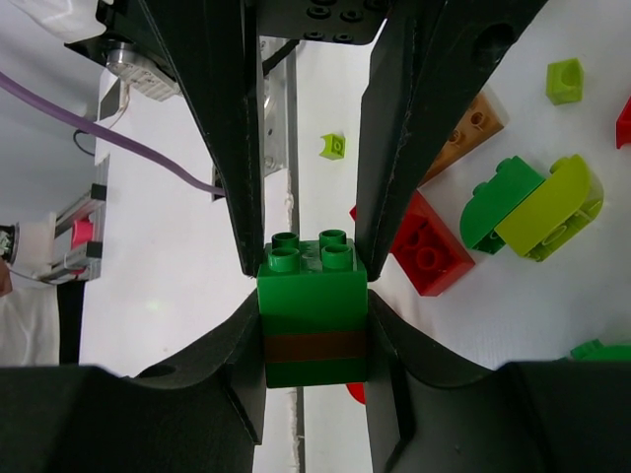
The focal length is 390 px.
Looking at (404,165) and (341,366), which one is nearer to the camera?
(404,165)

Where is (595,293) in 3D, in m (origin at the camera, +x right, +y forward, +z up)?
(0.128, 0.181, -0.024)

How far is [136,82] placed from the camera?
30.6 cm

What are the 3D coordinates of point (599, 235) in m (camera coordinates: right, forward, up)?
(0.132, 0.182, 0.003)

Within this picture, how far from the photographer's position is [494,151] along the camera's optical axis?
22.2cm

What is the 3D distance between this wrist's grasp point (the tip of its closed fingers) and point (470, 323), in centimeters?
11.6

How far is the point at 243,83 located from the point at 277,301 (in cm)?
5.9

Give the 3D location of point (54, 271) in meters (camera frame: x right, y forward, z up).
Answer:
(-0.591, 0.847, -0.067)

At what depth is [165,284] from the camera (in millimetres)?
497

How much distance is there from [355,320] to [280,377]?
30 mm

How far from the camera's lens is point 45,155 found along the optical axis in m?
1.30

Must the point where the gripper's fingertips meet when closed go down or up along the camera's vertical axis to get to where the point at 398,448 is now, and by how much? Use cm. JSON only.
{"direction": "down", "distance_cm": 1.9}

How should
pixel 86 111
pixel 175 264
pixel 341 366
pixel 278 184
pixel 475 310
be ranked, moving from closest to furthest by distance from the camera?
pixel 341 366 < pixel 475 310 < pixel 278 184 < pixel 175 264 < pixel 86 111

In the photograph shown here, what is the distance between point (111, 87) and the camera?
74.1 centimetres

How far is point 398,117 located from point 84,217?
0.87m

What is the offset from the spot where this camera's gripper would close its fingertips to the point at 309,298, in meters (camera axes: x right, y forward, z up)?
(-0.001, -0.038, 0.005)

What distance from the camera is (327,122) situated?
0.32 metres

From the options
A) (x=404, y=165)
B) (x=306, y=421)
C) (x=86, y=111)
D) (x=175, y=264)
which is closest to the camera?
(x=404, y=165)

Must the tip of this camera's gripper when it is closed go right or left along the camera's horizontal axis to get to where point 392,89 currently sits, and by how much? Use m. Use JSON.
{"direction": "right", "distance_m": 0.019}

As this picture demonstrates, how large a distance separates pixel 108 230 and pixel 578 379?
2.500 ft

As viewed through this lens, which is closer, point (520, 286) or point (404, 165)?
point (404, 165)

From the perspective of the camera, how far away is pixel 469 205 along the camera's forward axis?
0.650ft

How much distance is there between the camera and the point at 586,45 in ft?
0.64

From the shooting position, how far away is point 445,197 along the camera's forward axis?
9.49 inches

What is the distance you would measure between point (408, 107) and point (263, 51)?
1.094 ft

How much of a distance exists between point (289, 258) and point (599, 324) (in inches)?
6.20
